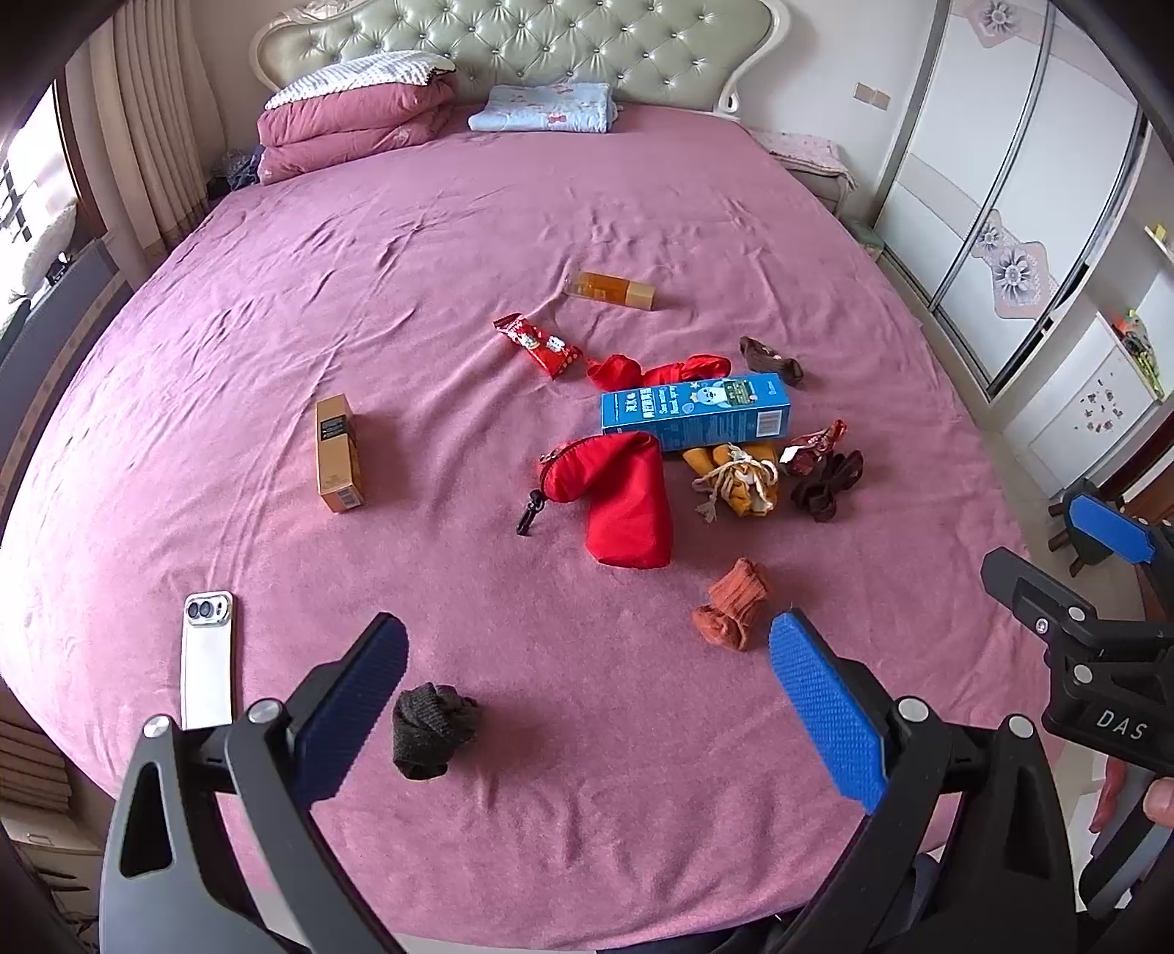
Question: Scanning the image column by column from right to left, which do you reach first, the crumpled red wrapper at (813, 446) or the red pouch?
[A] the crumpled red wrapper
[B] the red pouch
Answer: A

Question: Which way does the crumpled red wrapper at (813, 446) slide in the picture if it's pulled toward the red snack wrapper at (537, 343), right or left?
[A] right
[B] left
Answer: B

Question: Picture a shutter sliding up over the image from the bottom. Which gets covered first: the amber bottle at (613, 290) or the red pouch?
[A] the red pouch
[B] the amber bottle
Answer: A

